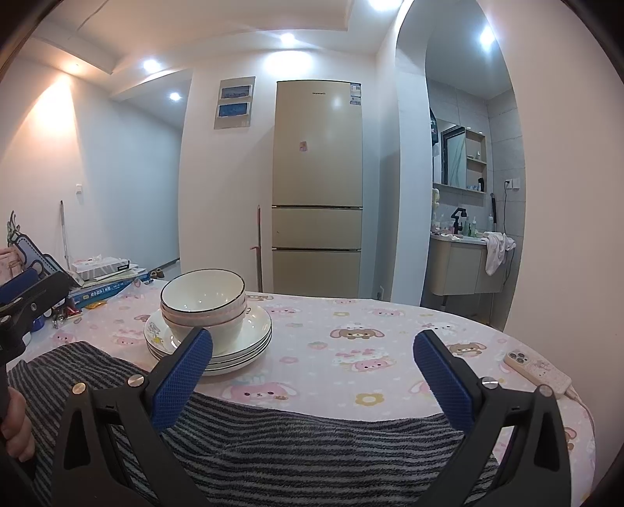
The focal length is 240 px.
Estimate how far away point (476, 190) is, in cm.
175.4
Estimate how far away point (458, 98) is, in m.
1.622
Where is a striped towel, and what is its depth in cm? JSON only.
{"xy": [248, 456], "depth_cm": 13.7}
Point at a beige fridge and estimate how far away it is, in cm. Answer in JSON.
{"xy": [317, 148], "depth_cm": 127.8}
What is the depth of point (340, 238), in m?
1.383
